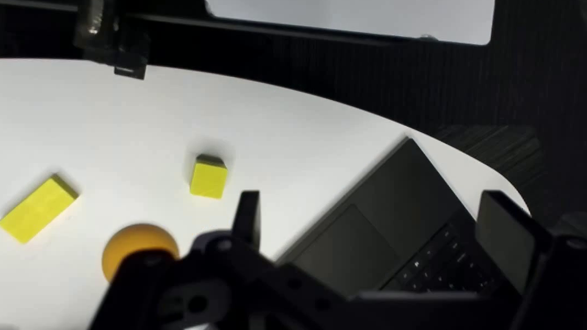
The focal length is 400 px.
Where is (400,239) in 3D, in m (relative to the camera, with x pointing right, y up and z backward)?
(0.123, -0.086, -0.468)

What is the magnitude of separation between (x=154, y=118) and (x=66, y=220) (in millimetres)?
125

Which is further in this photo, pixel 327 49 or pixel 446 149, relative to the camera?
pixel 327 49

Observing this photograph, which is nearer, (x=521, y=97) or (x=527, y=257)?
(x=527, y=257)

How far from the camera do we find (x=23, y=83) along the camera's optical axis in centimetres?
34.9

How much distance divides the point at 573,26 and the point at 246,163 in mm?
1611

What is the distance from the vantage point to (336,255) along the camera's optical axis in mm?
452

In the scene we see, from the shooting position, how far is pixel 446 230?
480mm

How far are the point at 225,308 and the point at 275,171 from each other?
30.7 centimetres

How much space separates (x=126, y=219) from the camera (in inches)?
15.31

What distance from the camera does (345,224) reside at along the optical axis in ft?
1.47

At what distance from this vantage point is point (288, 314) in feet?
0.28

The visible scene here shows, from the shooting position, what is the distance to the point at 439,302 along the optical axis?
0.313ft

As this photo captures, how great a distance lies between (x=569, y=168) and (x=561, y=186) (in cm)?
8.0

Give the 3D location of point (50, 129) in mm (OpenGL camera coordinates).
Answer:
(-218, 32, -360)

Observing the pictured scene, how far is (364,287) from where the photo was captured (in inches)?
18.40

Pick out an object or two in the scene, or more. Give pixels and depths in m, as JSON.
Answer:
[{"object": "yellow rectangular block", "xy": [38, 208], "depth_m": 0.354}]

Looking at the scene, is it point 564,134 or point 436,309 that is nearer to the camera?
point 436,309
